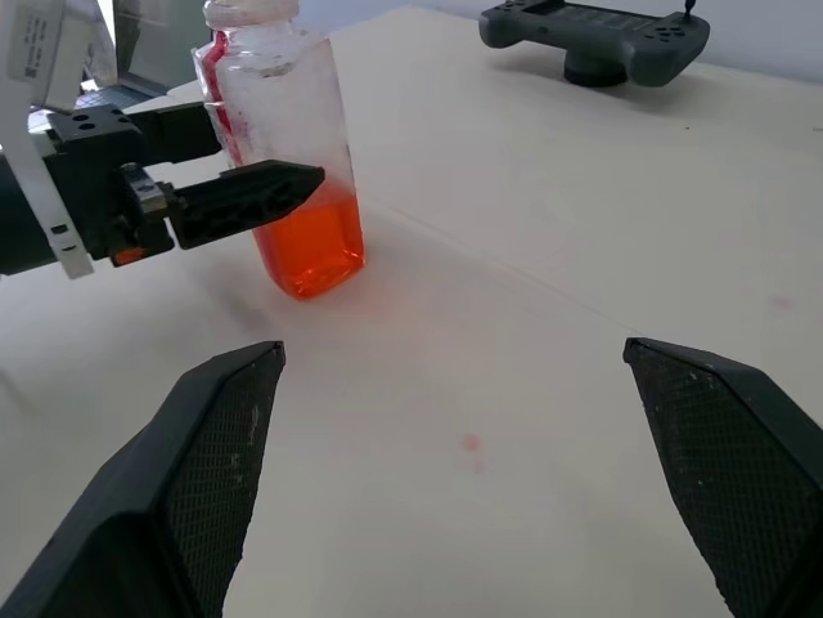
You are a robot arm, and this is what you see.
Quick check: width of the orange-red drink? Tell me briefly. -> The orange-red drink: about 2.3 inches.
